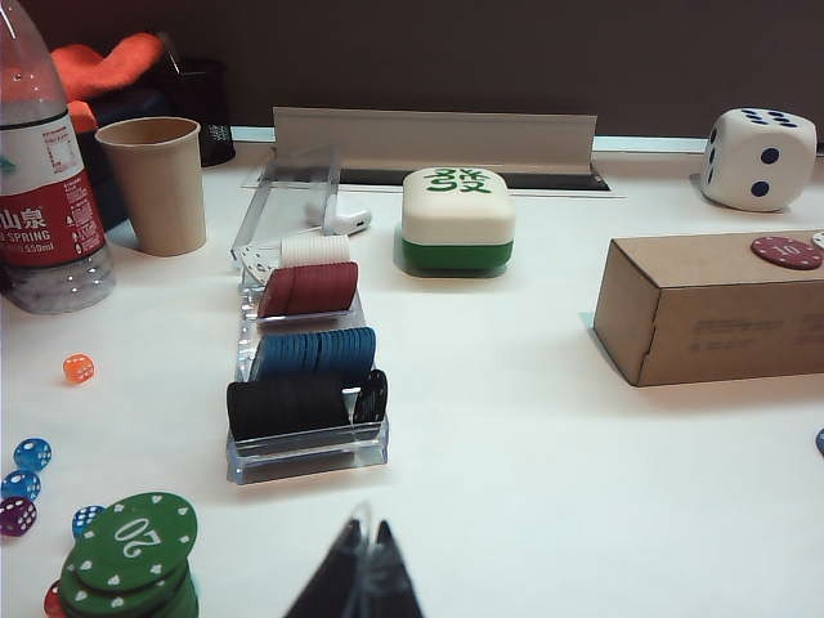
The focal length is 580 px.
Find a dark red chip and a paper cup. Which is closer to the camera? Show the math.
Dark red chip: at (786, 251), depth ≈ 34.6 cm
Paper cup: at (155, 179), depth ≈ 43.5 cm
Comparison: 34.6 < 43.5
Answer: dark red chip
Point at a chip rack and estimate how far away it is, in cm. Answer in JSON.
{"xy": [308, 374], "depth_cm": 29.5}
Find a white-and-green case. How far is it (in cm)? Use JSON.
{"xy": [457, 219], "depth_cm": 42.4}
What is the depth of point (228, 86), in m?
0.678
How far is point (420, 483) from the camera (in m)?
0.283
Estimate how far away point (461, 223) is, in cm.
42.4
